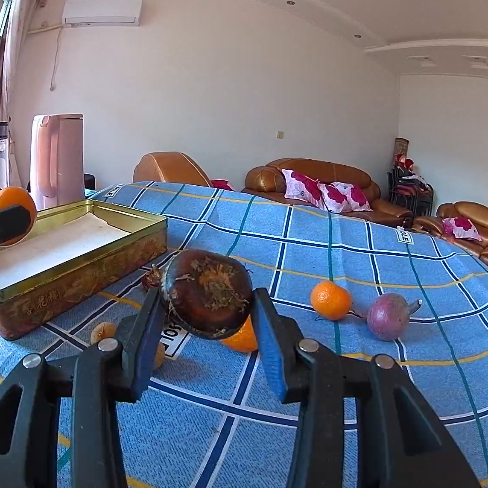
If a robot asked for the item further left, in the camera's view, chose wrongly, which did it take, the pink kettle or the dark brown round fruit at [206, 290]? the dark brown round fruit
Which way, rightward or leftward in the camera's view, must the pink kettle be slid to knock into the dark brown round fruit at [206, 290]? rightward
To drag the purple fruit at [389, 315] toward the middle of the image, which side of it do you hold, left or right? left
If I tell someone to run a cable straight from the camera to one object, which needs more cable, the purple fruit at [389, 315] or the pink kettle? the pink kettle
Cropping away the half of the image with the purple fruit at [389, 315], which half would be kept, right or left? left
